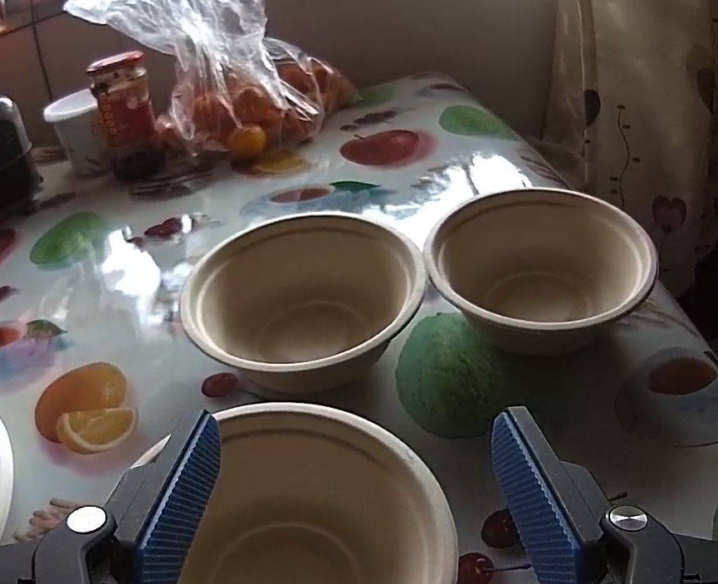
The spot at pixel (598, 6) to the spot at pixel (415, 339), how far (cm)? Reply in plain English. Straight-line distance, the spot at pixel (598, 6) to the spot at pixel (415, 339): 43.8 centimeters.
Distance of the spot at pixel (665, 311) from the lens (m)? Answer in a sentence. The spot at pixel (665, 311) is at a depth of 0.281 meters.
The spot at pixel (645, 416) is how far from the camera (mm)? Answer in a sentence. The depth of the spot at pixel (645, 416) is 226 millimeters.
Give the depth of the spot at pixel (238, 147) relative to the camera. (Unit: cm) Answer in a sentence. Along the camera's viewing axis, the spot at pixel (238, 147) is 50.3 centimeters out.
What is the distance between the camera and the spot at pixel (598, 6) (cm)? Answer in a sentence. The spot at pixel (598, 6) appears at a camera distance of 45.3 centimeters.
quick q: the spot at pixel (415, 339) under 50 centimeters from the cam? yes
